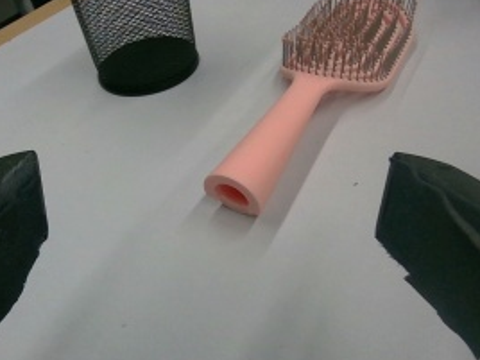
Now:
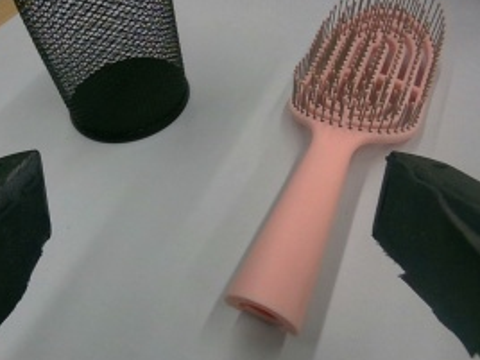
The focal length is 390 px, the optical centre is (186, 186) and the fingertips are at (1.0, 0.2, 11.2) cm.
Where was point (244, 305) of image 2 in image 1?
[220, 192]
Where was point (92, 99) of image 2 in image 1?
[117, 64]
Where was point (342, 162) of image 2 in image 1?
[314, 98]
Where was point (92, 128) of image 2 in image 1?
[115, 84]
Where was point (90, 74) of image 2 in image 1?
[118, 47]
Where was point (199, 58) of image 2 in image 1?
[211, 39]
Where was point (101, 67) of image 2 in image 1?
[127, 42]
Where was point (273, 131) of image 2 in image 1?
[265, 87]
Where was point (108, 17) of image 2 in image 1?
[137, 2]
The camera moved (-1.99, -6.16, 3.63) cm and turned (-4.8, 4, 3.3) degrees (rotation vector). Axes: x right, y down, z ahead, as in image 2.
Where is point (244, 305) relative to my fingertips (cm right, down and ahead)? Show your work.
Same point in image 1: (220, 192)
Lens distortion: small
Corrected for the turn = (220, 192) rotated by (4.8, -4, -3.3) degrees = (192, 158)
Shift in y = 158 - 305 = -147 px
Pixels from centre = 158 - 186 = -28 px
Depth = (focal length * move down - pixels from centre * move ahead) / shift = (390 * (-6.16) - (-28) * 3.63) / (-147) = (-2402.4 - (-101.64)) / (-147) = -2300.76 / (-147) = 15.7 cm
Right of the camera = (x - centre x) * depth / focal length = (244 - 186) * 15.7 / 390 = 2.3 cm
Down from the camera = (y - centre y) * depth / focal length = (305 - 186) * 15.7 / 390 = 4.8 cm
From the fingertips = (right, down, depth) - fingertips = (2.3, 4.8, 15.7) - (1.0, 0.2, 11.2) = (1.3, 4.6, 4.5) cm
Between the fingers? no
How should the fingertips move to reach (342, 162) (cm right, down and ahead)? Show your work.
Same point in image 1: (314, 98)
Lens distortion: small
Corrected for the turn = (314, 98) rotated by (4.8, -4, -3.3) degrees = (281, 59)
Shift in y = 59 - 162 = -103 px
Pixels from centre = 59 - 186 = -127 px
Depth = (focal length * move down - pixels from centre * move ahead) / shift = (390 * (-6.16) - (-127) * 3.63) / (-103) = (-2402.4 - (-461.01)) / (-103) = -1941.39 / (-103) = 18.8 cm
Right of the camera = (x - centre x) * depth / focal length = (342 - 186) * 18.8 / 390 = 7.5 cm
Down from the camera = (y - centre y) * depth / focal length = (162 - 186) * 18.8 / 390 = -1.2 cm
From the fingertips = (right, down, depth) - fingertips = (7.5, -1.2, 18.8) - (1.0, 0.2, 11.2) = (6.5, -1.4, 7.6) cm
Between the fingers? no
